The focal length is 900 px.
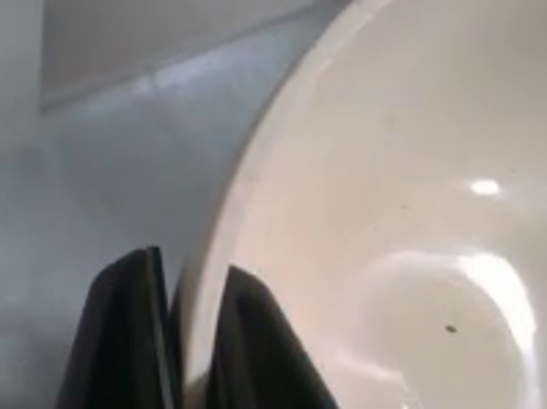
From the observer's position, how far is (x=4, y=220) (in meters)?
0.68

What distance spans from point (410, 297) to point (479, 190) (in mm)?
23

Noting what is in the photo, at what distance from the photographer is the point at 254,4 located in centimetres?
64.8

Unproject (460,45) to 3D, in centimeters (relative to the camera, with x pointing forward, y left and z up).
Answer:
(14.8, -2.7, 2.4)

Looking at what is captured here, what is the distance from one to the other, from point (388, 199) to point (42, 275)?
555 mm

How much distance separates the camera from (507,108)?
0.541 feet

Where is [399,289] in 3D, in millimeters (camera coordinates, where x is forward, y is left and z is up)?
(177, -23, -17)

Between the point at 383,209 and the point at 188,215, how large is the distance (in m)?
0.57

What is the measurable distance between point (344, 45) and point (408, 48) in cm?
2.8

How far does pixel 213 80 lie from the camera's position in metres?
0.76

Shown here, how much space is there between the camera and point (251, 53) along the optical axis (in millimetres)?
773

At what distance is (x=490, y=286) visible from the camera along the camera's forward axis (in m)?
0.18

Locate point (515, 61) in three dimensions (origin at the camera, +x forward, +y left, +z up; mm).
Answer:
(156, -38, 22)

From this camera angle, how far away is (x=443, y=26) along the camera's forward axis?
0.464ft

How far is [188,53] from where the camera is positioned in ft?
2.08

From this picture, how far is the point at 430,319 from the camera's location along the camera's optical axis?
0.18 metres
